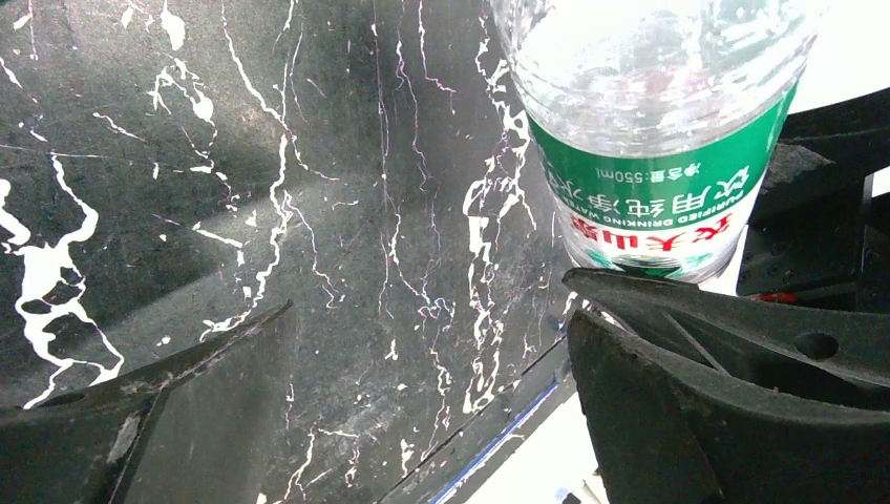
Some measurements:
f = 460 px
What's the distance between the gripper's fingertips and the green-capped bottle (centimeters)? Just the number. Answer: 9
